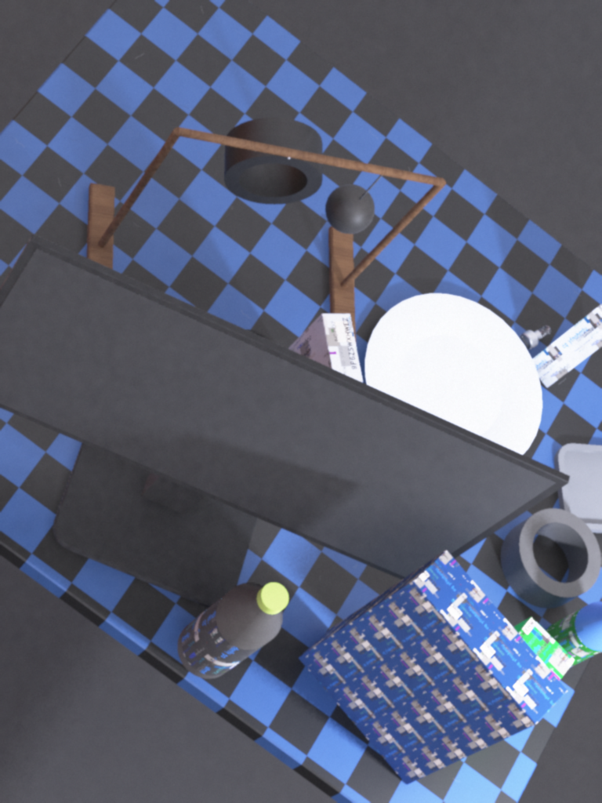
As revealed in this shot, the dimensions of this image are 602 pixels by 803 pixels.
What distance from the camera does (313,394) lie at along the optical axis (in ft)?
6.24

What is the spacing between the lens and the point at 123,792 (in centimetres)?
296.7

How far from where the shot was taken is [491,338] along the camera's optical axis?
249.3cm

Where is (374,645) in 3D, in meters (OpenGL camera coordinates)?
(0.078, -0.260, -2.106)

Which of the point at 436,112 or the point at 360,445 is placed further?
the point at 436,112

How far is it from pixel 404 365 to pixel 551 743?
1079 millimetres

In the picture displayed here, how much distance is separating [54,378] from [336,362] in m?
0.34

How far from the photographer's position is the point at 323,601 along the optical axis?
2278 mm

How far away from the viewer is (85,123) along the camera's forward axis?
239.2 centimetres

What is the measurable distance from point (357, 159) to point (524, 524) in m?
0.52

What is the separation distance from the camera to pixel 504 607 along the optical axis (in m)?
2.37

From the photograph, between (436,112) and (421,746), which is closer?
(421,746)

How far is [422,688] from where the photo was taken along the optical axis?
208.7 cm

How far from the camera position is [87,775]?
2956mm

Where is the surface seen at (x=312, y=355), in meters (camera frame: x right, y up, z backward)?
(0.013, 0.052, -2.240)

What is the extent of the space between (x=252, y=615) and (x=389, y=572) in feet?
0.74

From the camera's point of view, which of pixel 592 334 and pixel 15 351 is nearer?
pixel 15 351
